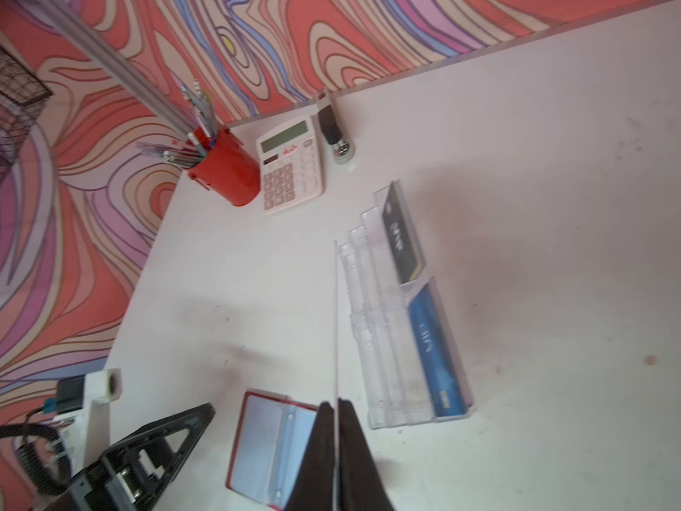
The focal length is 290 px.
Q1. In this image, which is closer: the point at (259, 309) or the point at (60, 394)?
a) the point at (259, 309)
b) the point at (60, 394)
A1. b) the point at (60, 394)

Q2. Give the depth of the point at (476, 73) relative to the camera.
a) 20.7cm
b) 29.5cm
c) 42.0cm
d) 59.8cm
A2. c) 42.0cm

Q3. I need to know: is the point at (638, 149) over 50cm from the camera?
a) Yes
b) No
A3. b) No

Q4. Range to the point at (325, 211)?
a) 24.9cm
b) 44.9cm
c) 81.2cm
A4. b) 44.9cm

Q5. How far does the point at (487, 90) lie from the point of view of this shot?
a) 40.1cm
b) 19.6cm
A5. a) 40.1cm

Q6. Where along the depth axis is the point at (622, 226), counting from the camera?
a) 13.5cm
b) 27.9cm
A6. b) 27.9cm

